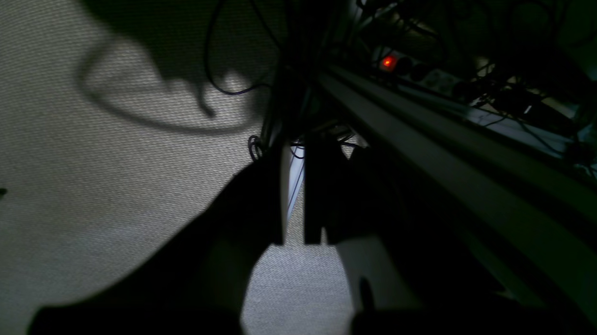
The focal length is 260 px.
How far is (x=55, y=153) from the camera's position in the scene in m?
0.473

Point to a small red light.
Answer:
(387, 62)

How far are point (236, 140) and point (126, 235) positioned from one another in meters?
0.322

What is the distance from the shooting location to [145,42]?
16.49 inches

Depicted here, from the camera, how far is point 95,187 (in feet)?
1.668

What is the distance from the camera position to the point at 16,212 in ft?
1.678

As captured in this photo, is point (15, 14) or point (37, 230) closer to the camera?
point (15, 14)

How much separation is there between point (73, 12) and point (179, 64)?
158 millimetres

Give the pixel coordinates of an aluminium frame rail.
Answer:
(424, 153)

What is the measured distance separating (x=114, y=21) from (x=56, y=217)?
0.398 meters

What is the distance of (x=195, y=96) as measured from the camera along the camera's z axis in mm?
460

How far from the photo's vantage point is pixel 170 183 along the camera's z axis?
522 millimetres

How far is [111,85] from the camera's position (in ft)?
1.440

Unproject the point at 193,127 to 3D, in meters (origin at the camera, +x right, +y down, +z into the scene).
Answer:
(-0.190, -0.073, 0.482)

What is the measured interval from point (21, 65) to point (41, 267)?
16.92 inches

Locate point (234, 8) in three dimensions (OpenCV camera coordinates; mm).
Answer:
(-100, -247, 410)

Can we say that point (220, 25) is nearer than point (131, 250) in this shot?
Yes

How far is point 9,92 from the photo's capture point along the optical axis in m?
0.425
